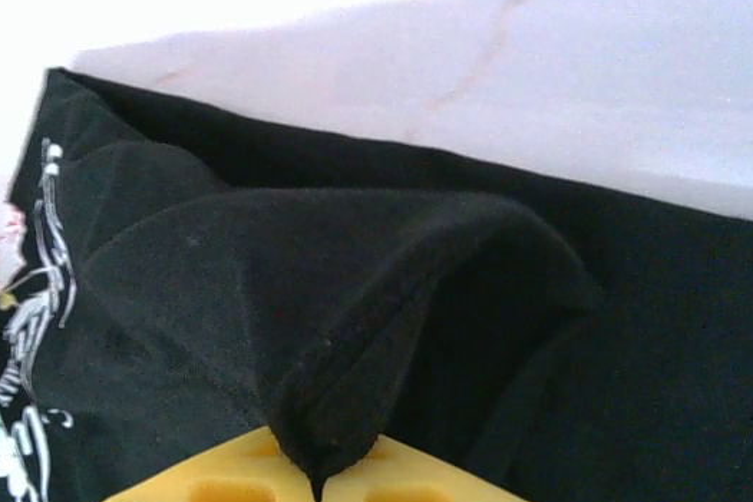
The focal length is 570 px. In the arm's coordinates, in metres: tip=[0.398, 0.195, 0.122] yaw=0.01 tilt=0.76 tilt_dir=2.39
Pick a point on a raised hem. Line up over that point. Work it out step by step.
Raised hem: pixel (339, 399)
Where the gripper would land: (496, 365)
Offset right in the image: about 0.010 m, ignoring height (the point only appears left of the landing spot because of the viewpoint)
Offset up in the image: about 0.012 m, ignoring height (the point only appears below the landing spot because of the viewpoint)
Image right, in the arm's axes = (cos(yaw), sin(yaw)) = (cos(0.01), sin(0.01)) = (1.000, 0.010)
Image up, in the arm's axes = (-sin(yaw), cos(yaw)) = (-0.010, 1.000)
Move = offset right * image right + offset up * image up = 0.010 * (1.000, 0.010) + 0.012 * (-0.010, 1.000) = (0.010, 0.012) m
Goal = tip + move = (0.398, 0.195) + (0.010, 0.012) = (0.408, 0.207) m
Length of the move = sqrt(0.010^2 + 0.012^2) = 0.016 m
Lined up before the move (within 0.02 m)? 0.016 < 0.02, so yes
